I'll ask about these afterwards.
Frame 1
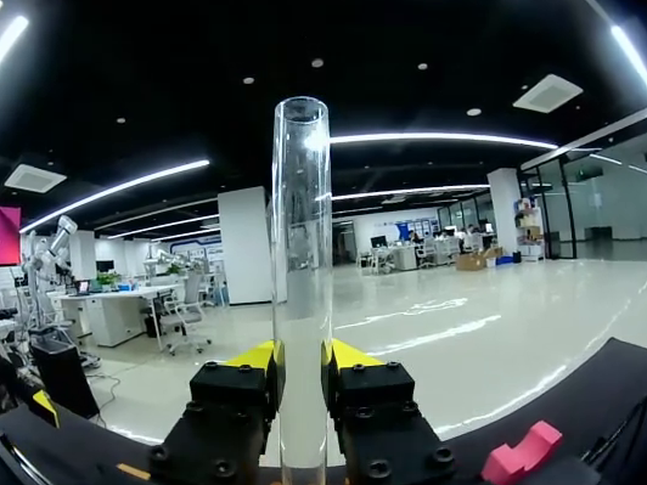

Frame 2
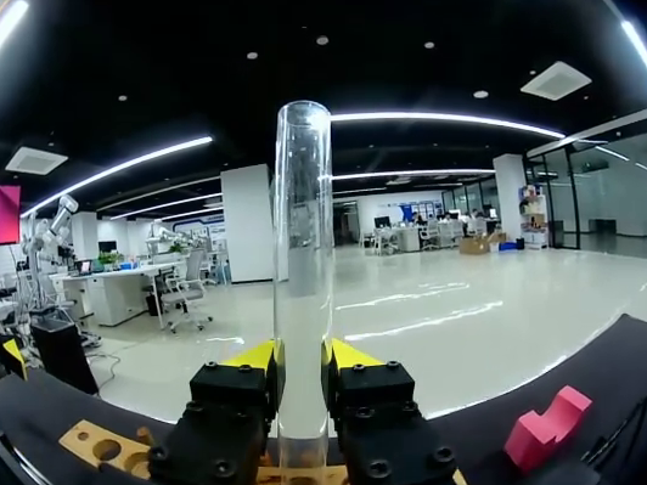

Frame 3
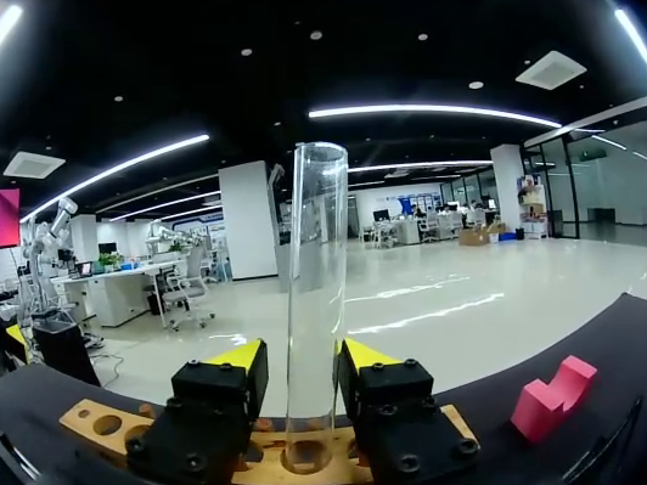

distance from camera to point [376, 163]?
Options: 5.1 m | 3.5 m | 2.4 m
5.1 m
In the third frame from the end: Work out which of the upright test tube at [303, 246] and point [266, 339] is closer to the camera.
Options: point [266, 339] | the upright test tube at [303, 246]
the upright test tube at [303, 246]
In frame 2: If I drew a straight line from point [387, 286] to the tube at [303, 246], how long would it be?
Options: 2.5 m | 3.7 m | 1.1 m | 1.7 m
3.7 m
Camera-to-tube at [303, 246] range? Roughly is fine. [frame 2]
0.1 m
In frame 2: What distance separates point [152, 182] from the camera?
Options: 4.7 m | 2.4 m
4.7 m
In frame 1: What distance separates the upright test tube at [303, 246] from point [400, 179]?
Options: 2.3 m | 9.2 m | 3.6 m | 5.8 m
5.8 m
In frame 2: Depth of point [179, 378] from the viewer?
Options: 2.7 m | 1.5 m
1.5 m
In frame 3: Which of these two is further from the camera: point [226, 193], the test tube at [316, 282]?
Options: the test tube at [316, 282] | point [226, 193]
point [226, 193]
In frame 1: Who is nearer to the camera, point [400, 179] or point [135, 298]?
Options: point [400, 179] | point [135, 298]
point [135, 298]
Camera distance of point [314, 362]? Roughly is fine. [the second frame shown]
0.1 m
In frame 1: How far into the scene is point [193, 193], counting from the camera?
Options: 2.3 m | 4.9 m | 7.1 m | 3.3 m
4.9 m
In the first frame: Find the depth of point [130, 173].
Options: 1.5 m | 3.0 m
3.0 m
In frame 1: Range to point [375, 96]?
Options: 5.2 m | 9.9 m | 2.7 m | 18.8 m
2.7 m
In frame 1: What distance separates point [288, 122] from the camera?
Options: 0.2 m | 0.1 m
0.1 m
